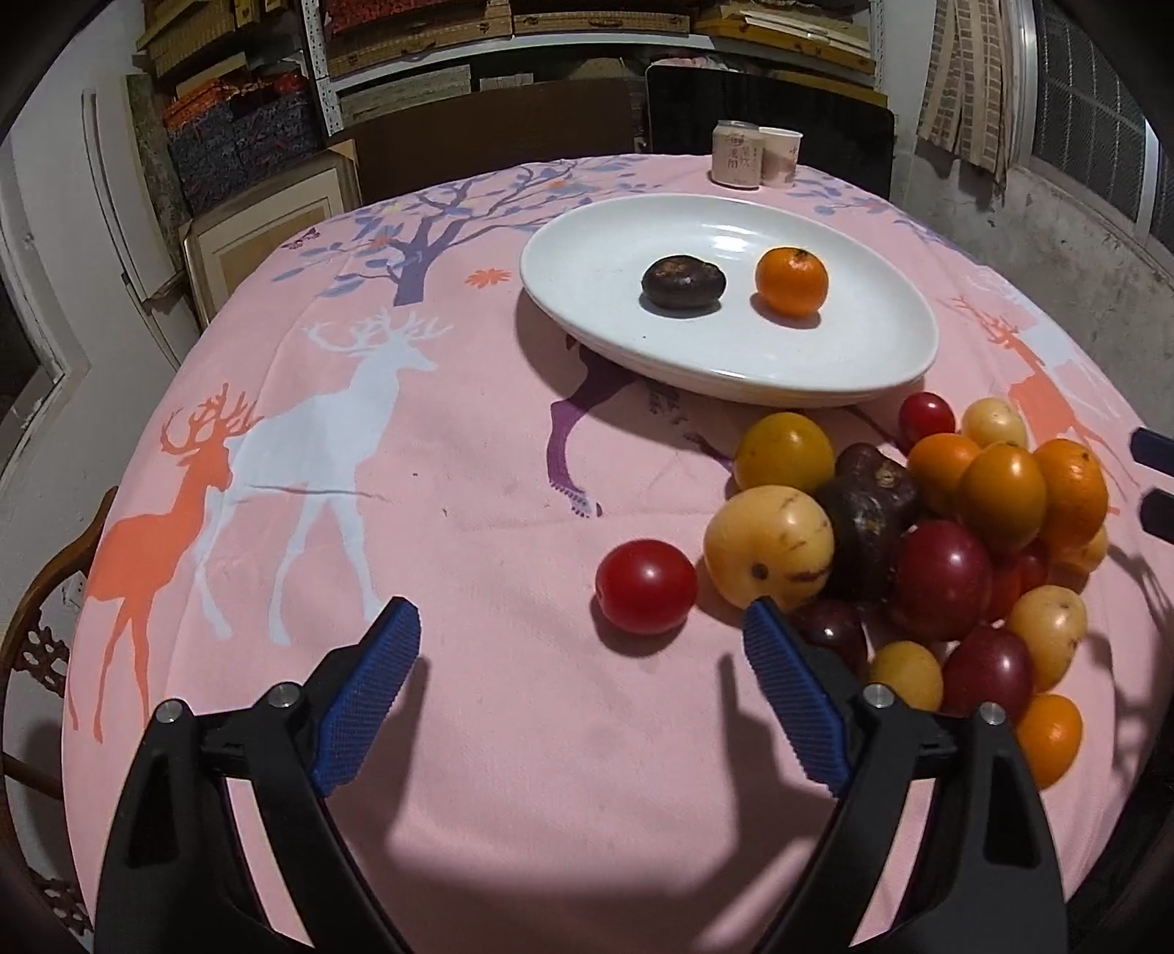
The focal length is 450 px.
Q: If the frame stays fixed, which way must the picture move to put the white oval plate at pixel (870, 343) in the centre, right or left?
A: Left.
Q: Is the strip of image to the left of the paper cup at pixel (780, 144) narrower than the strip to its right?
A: No.
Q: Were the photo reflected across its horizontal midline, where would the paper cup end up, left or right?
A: Right.
